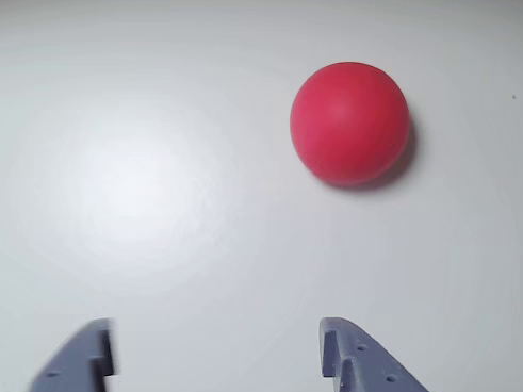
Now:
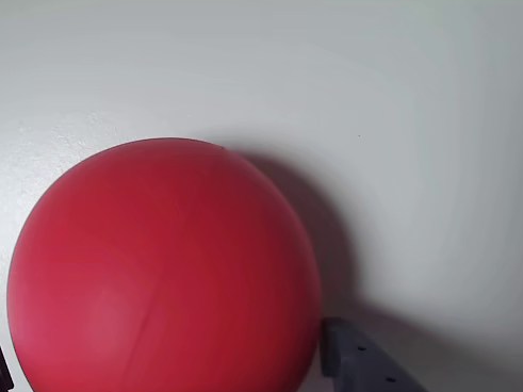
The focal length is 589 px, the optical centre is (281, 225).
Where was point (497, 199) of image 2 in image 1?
[485, 143]
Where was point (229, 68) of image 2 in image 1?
[389, 69]
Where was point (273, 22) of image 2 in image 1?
[408, 56]
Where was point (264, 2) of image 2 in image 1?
[406, 48]
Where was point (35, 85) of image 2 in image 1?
[305, 51]
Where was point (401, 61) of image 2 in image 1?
[455, 83]
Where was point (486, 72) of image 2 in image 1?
[488, 95]
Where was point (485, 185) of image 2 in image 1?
[481, 136]
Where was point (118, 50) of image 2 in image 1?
[345, 49]
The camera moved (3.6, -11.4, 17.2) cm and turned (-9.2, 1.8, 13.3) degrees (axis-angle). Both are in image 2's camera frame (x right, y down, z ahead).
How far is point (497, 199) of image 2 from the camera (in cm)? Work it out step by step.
In image 1: (485, 143)
Lens distortion: too large to triangulate
Estimated depth ~ 12.9 cm
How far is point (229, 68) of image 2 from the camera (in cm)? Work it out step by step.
In image 1: (389, 69)
Lens distortion: too large to triangulate
Estimated depth ~ 13.0 cm
